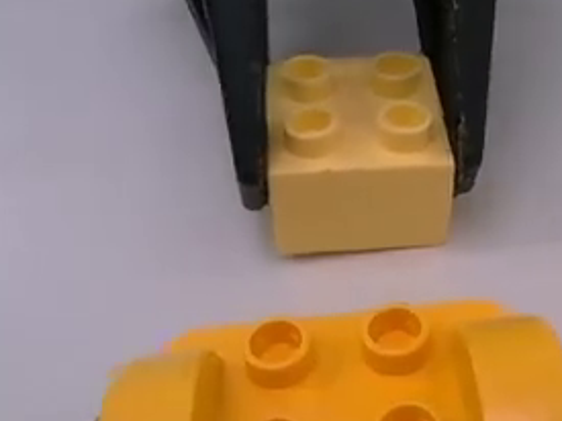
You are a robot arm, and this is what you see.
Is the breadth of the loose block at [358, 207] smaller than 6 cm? yep
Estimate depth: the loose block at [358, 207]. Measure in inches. 5.6 in
